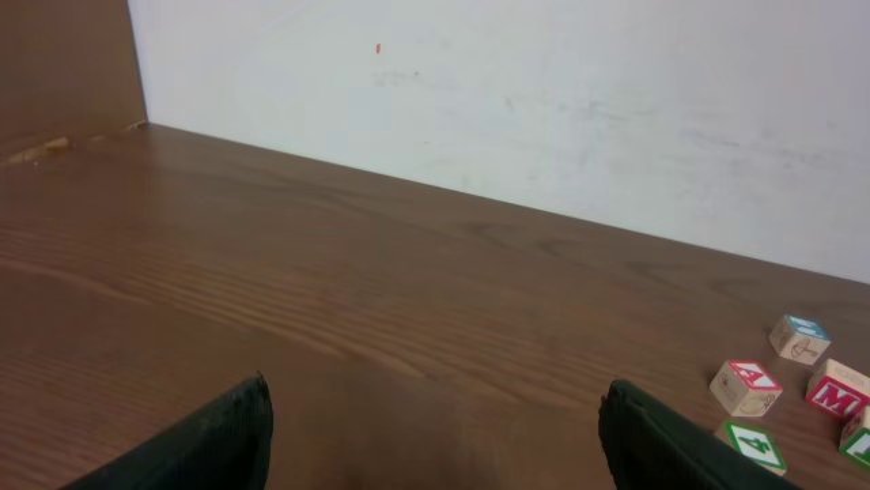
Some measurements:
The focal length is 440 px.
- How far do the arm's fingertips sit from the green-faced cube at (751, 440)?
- Approx. 28.6 centimeters
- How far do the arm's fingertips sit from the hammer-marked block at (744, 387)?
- Approx. 33.1 centimeters
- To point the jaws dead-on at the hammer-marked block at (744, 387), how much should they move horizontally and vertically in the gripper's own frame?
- Right: 22.7 centimeters, down: 16.5 centimeters
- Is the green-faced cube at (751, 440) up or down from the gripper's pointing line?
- Down
